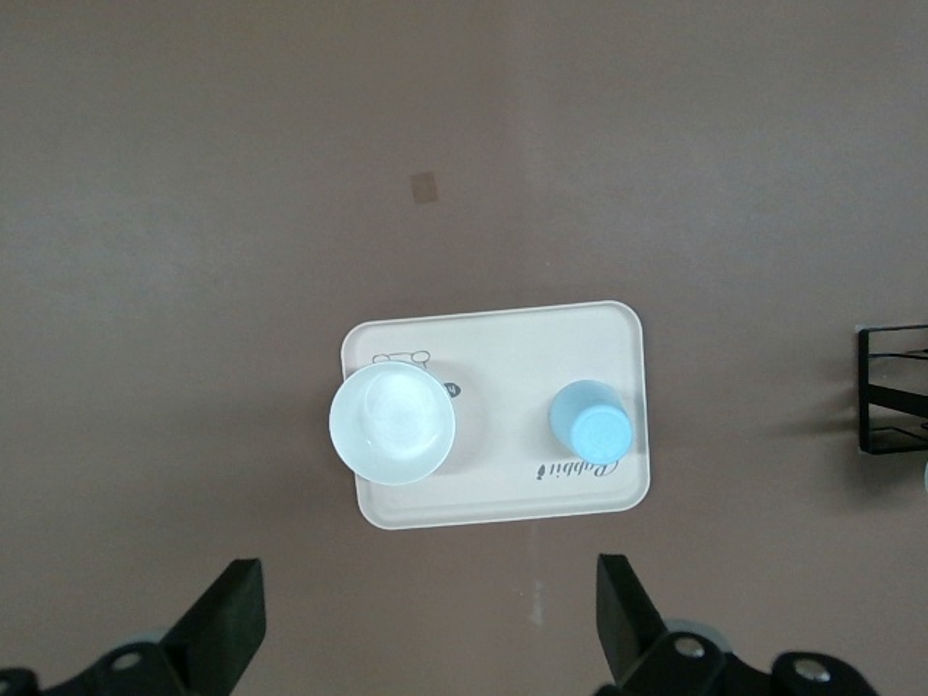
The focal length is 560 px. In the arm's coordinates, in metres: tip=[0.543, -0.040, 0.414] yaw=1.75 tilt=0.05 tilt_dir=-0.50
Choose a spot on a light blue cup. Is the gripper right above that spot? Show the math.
Light blue cup: pixel (586, 424)
Going straight down, the gripper lands at: (470, 364)
Error right in the image ≈ 0.103 m
Error up in the image ≈ -0.040 m
Image right, in the arm's axes = (cos(yaw), sin(yaw)) = (cos(1.75), sin(1.75)) = (-0.178, 0.984)
Image up, in the arm's axes = (-sin(yaw), cos(yaw)) = (-0.984, -0.178)
Move = error right · image right + error up · image up = 0.103 · (-0.178, 0.984) + (-0.040) · (-0.984, -0.178) = (0.021, 0.108) m
New position = tip + move = (0.543, -0.040) + (0.021, 0.108) = (0.564, 0.068) m
Length of the move = √(0.021² + 0.108²) = 0.110 m
Lined up (within 0.02 m)? 0.110 ≥ 0.02, so no
